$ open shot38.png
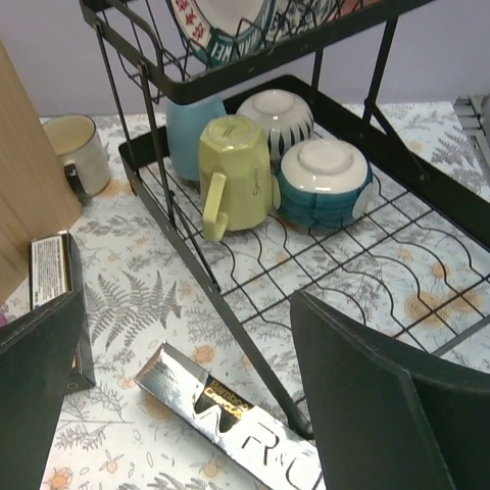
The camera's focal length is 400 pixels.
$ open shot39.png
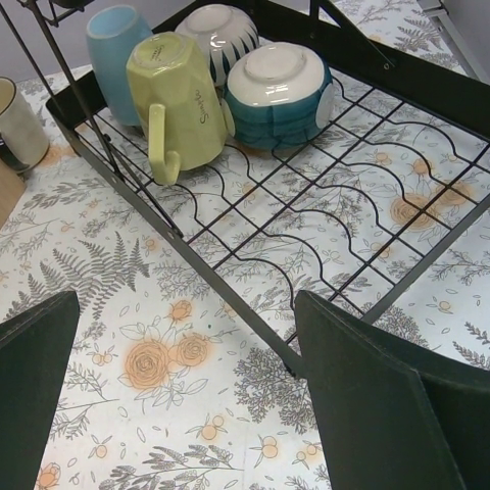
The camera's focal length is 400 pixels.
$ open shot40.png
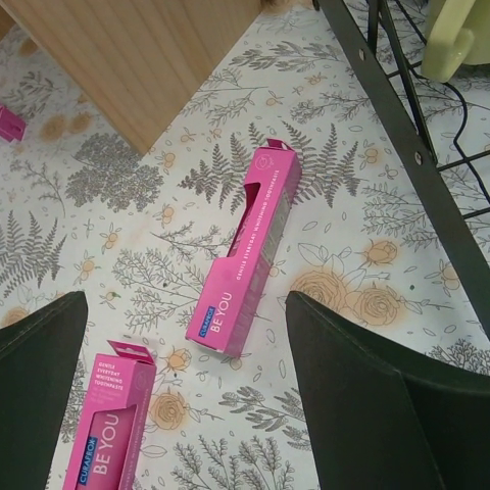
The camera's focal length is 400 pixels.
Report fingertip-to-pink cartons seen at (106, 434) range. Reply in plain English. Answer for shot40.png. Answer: The distance from the fingertips to the pink cartons seen at (106, 434) is 19.6 cm.
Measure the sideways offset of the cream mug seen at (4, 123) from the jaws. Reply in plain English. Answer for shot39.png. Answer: Taken left-right from the claw, the cream mug seen at (4, 123) is located 20.6 cm to the left.
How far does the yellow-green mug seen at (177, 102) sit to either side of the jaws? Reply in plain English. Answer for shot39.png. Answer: Centering the tool tip on the yellow-green mug seen at (177, 102) calls for a sideways translation of 0.9 cm to the left.
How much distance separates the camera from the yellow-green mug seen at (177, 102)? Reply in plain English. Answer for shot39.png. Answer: From the lens, the yellow-green mug seen at (177, 102) is about 35.1 cm away.
